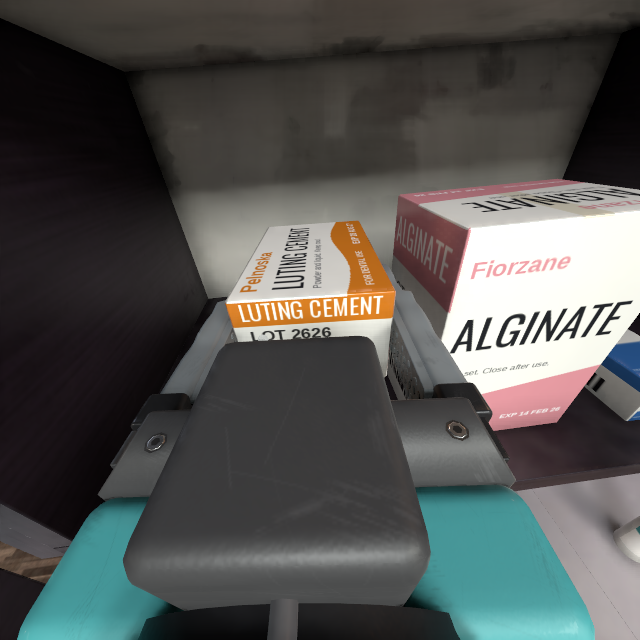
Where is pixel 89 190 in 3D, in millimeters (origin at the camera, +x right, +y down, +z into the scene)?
(-189, -106, 212)

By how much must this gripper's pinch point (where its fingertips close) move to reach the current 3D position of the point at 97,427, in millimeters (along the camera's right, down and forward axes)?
(-164, 107, 27)

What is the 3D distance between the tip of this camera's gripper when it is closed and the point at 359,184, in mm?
261

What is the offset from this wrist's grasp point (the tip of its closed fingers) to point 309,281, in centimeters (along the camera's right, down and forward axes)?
(-0.1, 1.0, -5.4)

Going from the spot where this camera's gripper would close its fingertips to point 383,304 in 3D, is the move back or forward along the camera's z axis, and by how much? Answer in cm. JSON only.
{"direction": "back", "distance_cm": 6.2}

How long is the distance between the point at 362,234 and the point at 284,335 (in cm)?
8.9

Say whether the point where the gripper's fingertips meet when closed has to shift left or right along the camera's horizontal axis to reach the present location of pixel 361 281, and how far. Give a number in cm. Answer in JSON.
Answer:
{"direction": "right", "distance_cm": 2.1}

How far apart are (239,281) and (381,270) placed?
2.54 inches

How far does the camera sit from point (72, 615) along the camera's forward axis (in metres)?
0.04

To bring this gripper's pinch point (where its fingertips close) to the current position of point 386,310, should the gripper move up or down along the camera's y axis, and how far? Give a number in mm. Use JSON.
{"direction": "down", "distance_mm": 22}

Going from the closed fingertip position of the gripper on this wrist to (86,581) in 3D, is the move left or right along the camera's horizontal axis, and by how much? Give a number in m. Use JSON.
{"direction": "left", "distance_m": 0.032}

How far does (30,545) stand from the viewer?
6.52 inches

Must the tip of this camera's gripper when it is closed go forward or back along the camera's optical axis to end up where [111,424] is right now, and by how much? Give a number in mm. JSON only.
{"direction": "forward", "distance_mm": 40}

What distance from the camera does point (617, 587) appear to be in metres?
0.60

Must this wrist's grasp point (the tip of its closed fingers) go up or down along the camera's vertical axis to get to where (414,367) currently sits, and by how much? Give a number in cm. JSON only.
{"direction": "down", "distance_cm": 4.2}

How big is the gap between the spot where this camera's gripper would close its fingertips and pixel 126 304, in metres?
0.19

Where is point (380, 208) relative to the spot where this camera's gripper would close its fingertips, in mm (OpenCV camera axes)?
(93, -139, 216)

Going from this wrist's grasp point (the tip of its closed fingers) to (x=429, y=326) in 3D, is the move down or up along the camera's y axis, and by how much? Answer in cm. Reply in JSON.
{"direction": "down", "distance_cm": 2.9}

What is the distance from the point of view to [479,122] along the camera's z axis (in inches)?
13.15

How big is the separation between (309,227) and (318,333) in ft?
0.33
